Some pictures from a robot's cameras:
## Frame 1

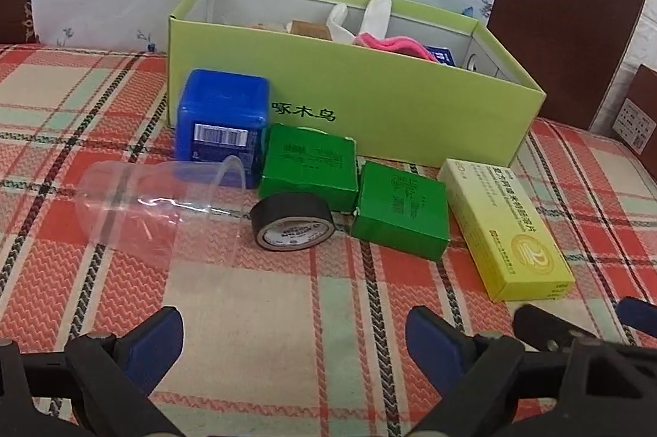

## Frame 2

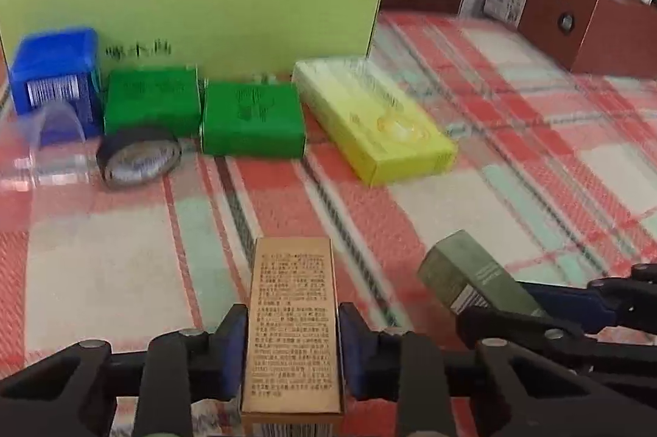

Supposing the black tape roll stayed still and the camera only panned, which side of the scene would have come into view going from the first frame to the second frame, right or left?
right
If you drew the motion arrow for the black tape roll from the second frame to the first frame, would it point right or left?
right
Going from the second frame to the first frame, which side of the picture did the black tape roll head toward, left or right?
right
